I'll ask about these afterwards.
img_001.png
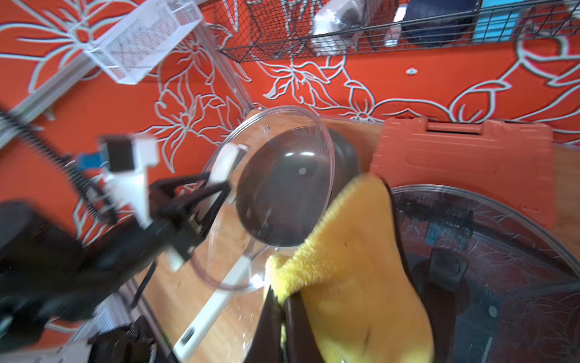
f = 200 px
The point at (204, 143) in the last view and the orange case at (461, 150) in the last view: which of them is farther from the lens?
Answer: the point at (204, 143) in the last view
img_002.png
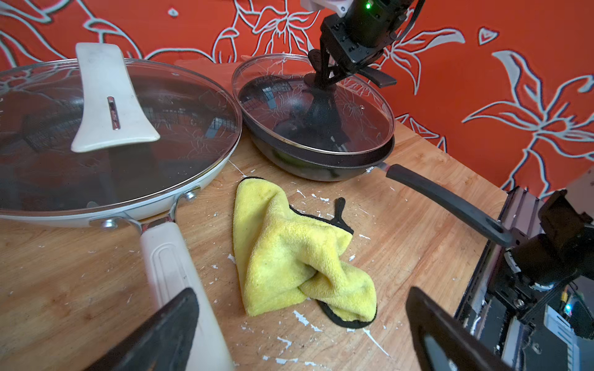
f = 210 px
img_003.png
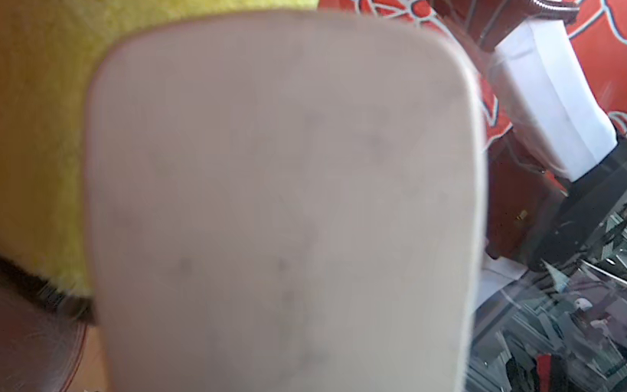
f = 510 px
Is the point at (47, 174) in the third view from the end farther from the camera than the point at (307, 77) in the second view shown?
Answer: yep
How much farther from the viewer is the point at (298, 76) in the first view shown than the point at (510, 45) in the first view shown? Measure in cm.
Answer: 30.2 cm
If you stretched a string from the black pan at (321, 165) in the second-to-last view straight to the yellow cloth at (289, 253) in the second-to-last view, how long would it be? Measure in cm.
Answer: 13.6 cm
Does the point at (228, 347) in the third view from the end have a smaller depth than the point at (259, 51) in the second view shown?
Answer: yep
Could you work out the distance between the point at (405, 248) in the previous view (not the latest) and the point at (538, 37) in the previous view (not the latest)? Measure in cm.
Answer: 56.0 cm
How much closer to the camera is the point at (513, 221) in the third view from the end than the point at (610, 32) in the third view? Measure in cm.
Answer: 42.2 cm
